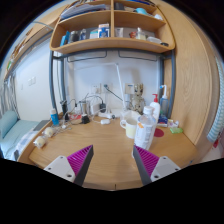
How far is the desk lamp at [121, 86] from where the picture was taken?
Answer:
620 mm
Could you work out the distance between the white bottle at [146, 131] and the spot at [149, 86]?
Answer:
576 mm
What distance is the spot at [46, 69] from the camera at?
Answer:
619 mm
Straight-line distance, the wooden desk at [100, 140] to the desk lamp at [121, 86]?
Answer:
407 mm
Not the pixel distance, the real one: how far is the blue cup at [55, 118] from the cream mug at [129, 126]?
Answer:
461 mm
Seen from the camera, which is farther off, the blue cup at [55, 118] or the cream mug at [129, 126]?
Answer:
the blue cup
